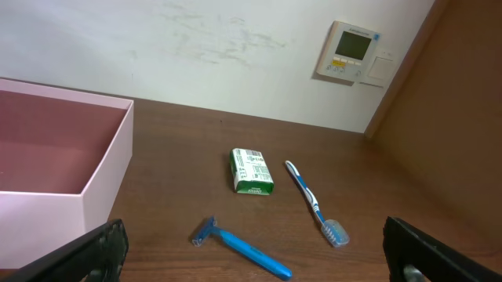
Input: If I wanted my jaws lined up with the blue handle near (279, 270), how far would I slide sideways? No need to be exact.
Output: Around 3 centimetres right.
Input: Measured only along the gripper's pointing direction, how far away from the fingertips is the blue handle near (279, 270)? No need to be exact.
Output: 12 centimetres from the fingertips.
Input: Which one, up or down in the camera frame, makes the tool point straight at the blue handle near (279, 270)?
Output: I'd say down.
